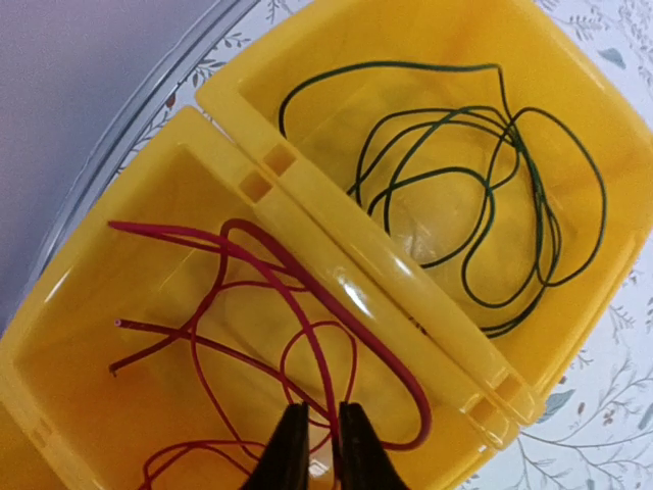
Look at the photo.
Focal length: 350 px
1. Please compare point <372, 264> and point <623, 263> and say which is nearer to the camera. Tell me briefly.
I'd say point <372, 264>.
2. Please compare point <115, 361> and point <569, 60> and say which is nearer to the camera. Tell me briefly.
I'd say point <569, 60>.
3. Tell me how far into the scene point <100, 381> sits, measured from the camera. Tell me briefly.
Depth: 0.119 m.
